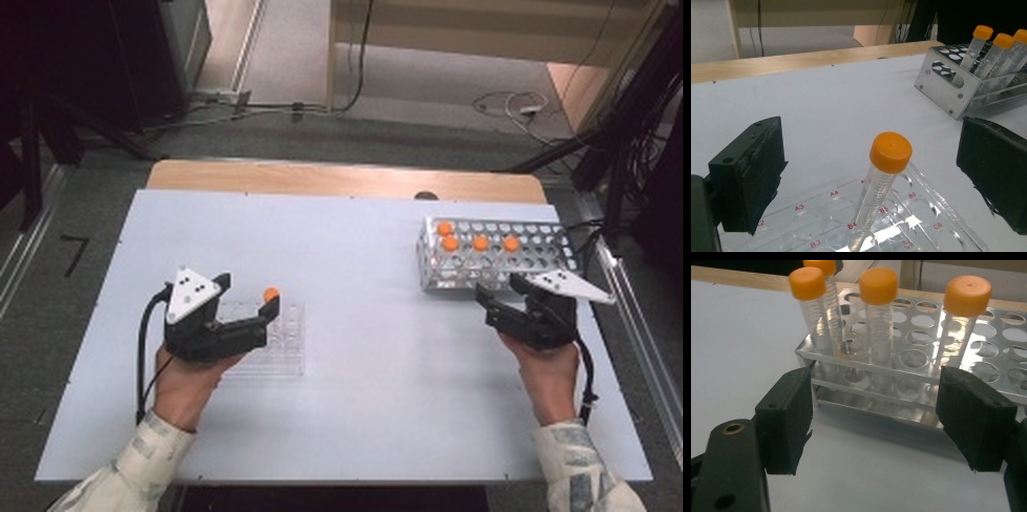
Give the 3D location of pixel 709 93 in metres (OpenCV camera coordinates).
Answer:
(-0.210, -0.045, 0.308)

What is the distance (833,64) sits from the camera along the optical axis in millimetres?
429

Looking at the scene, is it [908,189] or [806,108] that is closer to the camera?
[908,189]

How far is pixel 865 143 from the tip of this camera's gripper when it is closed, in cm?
18.1

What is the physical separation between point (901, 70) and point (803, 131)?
26.2 cm

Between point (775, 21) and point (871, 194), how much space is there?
153.2 centimetres

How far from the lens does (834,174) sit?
0.247 meters

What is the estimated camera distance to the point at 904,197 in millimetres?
159

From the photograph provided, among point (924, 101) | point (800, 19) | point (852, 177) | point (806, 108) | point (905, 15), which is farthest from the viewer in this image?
point (905, 15)

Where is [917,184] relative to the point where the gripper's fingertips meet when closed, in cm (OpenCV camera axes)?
(3.8, 4.1, 5.7)

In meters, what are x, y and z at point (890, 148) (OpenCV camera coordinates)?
(0.016, 0.012, 0.118)

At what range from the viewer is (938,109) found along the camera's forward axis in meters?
0.376

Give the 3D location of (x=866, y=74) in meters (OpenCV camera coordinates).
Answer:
(0.014, -0.097, 0.426)

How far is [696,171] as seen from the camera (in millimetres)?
218

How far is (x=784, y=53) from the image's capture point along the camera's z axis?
1857 mm

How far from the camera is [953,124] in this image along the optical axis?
1.163 feet

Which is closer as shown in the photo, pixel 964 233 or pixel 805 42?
pixel 964 233

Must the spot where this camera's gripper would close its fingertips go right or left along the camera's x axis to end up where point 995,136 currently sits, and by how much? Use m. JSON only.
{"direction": "right", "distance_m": 0.044}

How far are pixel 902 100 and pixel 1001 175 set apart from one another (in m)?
0.307

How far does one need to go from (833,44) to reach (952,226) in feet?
7.196

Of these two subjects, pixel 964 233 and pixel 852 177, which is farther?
pixel 852 177

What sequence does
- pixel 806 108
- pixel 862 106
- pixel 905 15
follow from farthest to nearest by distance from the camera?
pixel 905 15
pixel 862 106
pixel 806 108

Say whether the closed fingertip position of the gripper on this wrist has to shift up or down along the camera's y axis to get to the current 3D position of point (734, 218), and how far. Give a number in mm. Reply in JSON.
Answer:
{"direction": "down", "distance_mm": 26}

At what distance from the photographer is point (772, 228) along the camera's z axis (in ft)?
0.624

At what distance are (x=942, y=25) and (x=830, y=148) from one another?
1.445 m

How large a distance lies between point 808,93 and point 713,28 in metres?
2.258

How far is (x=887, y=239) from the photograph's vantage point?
5.43 inches
